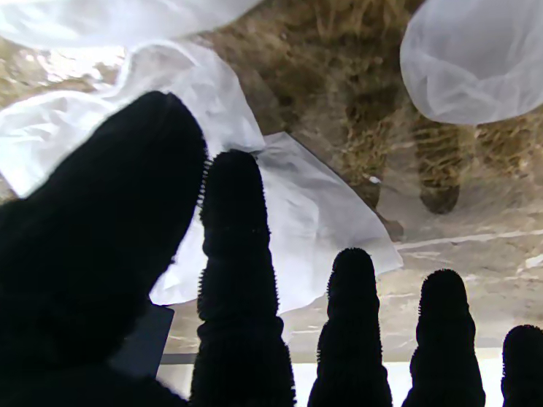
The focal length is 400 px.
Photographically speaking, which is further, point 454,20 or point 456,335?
point 456,335

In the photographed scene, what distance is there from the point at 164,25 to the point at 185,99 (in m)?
0.023

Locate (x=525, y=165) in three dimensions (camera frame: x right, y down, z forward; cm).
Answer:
(8.1, -1.2, 11.6)

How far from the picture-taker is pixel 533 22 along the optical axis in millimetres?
72

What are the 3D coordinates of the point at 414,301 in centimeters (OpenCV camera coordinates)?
(9.4, 6.4, 24.7)

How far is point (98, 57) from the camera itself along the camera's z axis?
108mm

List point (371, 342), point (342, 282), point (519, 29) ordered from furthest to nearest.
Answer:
point (342, 282)
point (371, 342)
point (519, 29)

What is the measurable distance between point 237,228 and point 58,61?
6.3cm

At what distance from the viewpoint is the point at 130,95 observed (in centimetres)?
11.8

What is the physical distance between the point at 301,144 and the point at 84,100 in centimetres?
6.3

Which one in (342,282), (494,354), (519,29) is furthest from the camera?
(494,354)

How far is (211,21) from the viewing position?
0.303 ft

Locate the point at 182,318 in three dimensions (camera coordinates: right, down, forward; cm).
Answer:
(-7.8, 10.4, 37.2)

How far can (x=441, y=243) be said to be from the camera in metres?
0.172

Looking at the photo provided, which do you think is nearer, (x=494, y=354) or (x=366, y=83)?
(x=366, y=83)

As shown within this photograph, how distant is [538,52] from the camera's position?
7.6 cm

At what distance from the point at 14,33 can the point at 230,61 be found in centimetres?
5.1

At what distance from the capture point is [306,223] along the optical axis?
0.535 feet

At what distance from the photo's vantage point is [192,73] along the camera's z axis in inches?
4.22

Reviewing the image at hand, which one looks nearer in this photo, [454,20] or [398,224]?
[454,20]

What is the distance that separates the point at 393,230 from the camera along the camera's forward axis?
16.5 centimetres
